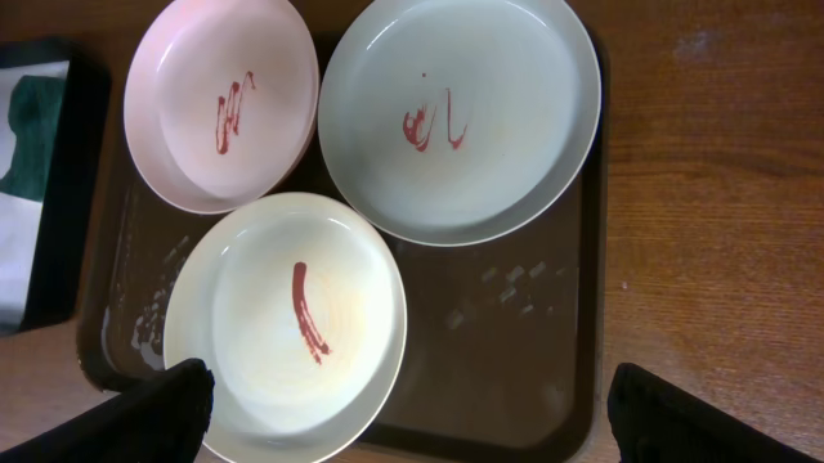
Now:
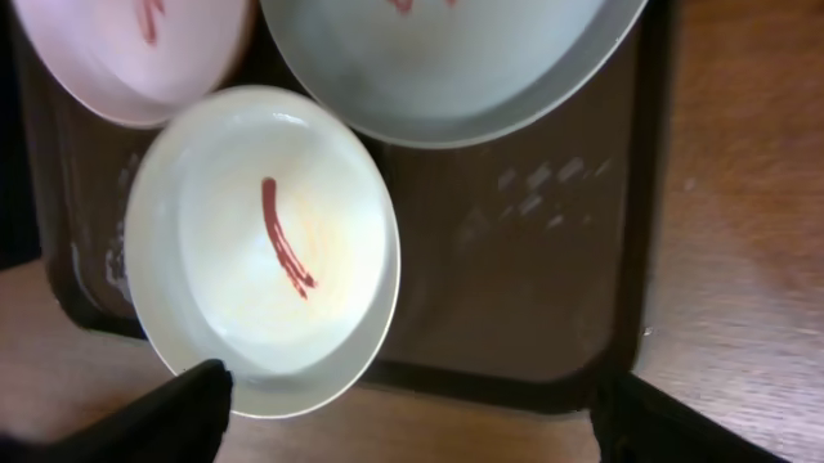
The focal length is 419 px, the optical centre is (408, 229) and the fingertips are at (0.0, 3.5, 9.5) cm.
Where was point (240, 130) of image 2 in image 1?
[284, 223]
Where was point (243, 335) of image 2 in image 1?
[258, 396]
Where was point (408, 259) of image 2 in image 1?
[410, 335]
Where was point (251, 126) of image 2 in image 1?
[294, 221]
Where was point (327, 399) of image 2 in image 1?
[326, 455]
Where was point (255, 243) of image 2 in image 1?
[281, 315]
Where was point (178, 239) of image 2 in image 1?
[212, 308]
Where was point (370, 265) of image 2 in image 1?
[378, 338]
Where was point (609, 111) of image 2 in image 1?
[564, 231]
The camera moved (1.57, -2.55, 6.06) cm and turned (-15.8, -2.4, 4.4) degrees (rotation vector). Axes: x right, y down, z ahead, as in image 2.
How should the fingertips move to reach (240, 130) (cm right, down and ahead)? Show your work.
Match in image 1: (284, 223)
Lens distortion: small
With the camera's turn undone = (284, 223) rotated by (15.8, 2.4, -4.4) degrees = (294, 114)
Parallax in x = 294 - 240 = 54 px
Pixels from centre = 294 - 408 = -114 px
Depth = (focal length * move right - pixels from centre * move ahead) / parallax = (419 * 1.57 - (-114) * 6.06) / 54 = (657.83 - (-690.84)) / 54 = 1348.67 / 54 = 25.0 cm
Right of the camera = (x - centre x) * depth / focal length = (240 - 408) * 25.0 / 419 = -10.0 cm
Down from the camera = (y - centre y) * depth / focal length = (130 - 229) * 25.0 / 419 = -5.9 cm
From the fingertips = (right, down, depth) - fingertips = (-10.0, -5.9, 25.0) - (0.0, 3.5, 9.5) = (-10.0, -9.4, 15.5) cm
If I closed now, would that point be between the fingertips? no
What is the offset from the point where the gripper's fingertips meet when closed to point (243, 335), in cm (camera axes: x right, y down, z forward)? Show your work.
Match in image 1: (258, 396)
Lens distortion: small
With the camera's turn undone = (258, 396) rotated by (15.8, 2.4, -4.4) degrees = (295, 281)
Parallax in y = 281 - 335 = -54 px
Pixels from centre = 281 - 229 = 52 px
Depth = (focal length * move down - pixels from centre * move ahead) / parallax = (419 * (-2.55) - 52 * 6.06) / (-54) = (-1068.45 - 315.12) / (-54) = -1383.57 / (-54) = 25.6 cm
Right of the camera = (x - centre x) * depth / focal length = (243 - 408) * 25.6 / 419 = -10.1 cm
Down from the camera = (y - centre y) * depth / focal length = (335 - 229) * 25.6 / 419 = 6.5 cm
From the fingertips = (right, down, depth) - fingertips = (-10.1, 6.5, 25.6) - (0.0, 3.5, 9.5) = (-10.1, 3.0, 16.1) cm
If I closed now, would that point be between the fingertips? no
